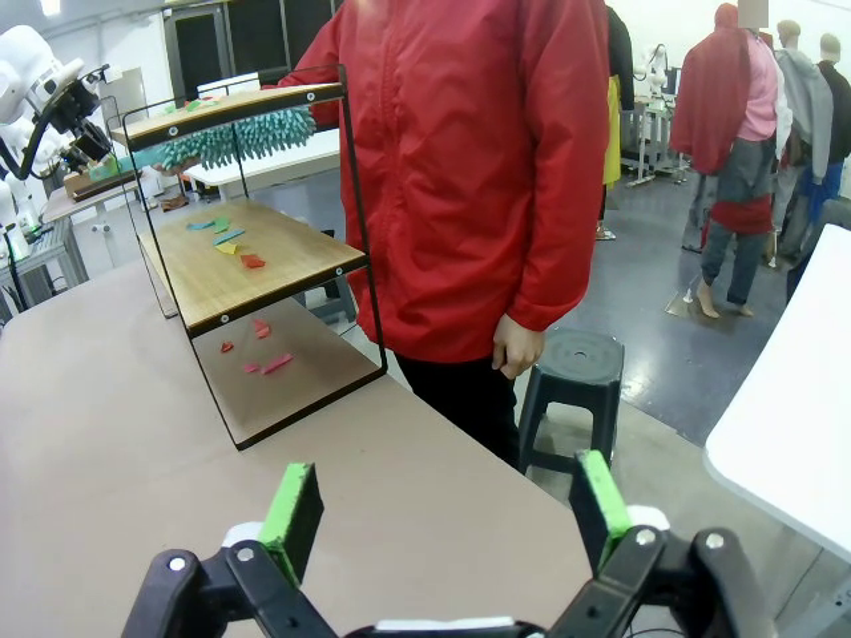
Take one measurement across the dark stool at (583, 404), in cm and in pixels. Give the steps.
Actual size ≈ 26.8 cm
Edges: (525, 398), (618, 409)
Apparent size = √((618 - 525)² + (409 - 398)²) = 94 px
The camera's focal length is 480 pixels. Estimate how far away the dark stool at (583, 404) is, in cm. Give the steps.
Distance from the camera = focal length × actual size / apparent size = 480 × 26.8 / 94 = 136.9 cm
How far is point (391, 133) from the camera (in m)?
0.573
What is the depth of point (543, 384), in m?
1.290
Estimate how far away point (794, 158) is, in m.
2.134
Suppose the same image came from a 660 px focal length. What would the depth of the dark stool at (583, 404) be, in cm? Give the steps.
Distance from the camera = focal length × actual size / apparent size = 660 × 26.8 / 94 = 188.2 cm
